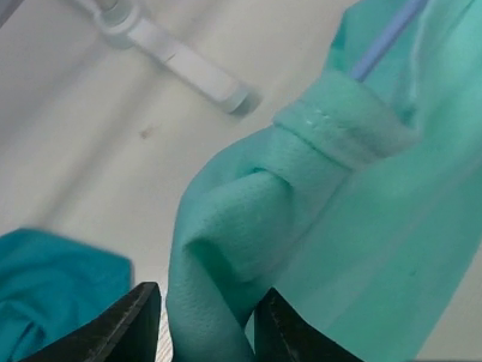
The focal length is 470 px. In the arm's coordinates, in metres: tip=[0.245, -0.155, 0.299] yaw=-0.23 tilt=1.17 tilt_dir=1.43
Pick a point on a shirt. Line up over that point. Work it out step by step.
Shirt: at (215, 307)
Spot straight below the gripper: (203, 294)
Offset right in the image ≈ 0.009 m
Offset up in the image ≈ -0.007 m
Image right, in the arm's axes = (cos(yaw), sin(yaw)) = (cos(-0.23), sin(-0.23)) = (0.974, -0.228)
Image up, in the arm's axes = (-sin(yaw), cos(yaw)) = (0.228, 0.974)
Move = offset right × image right + offset up × image up = 0.009 × (0.974, -0.228) + (-0.007) × (0.228, 0.974) = (0.007, -0.009) m
Goal = tip + move = (0.245, -0.155) + (0.007, -0.009) = (0.252, -0.164) m
Distance to move = √(0.007² + (-0.009)²) = 0.011 m
Lined up already (within 0.02 m)? 0.011 < 0.02, so yes
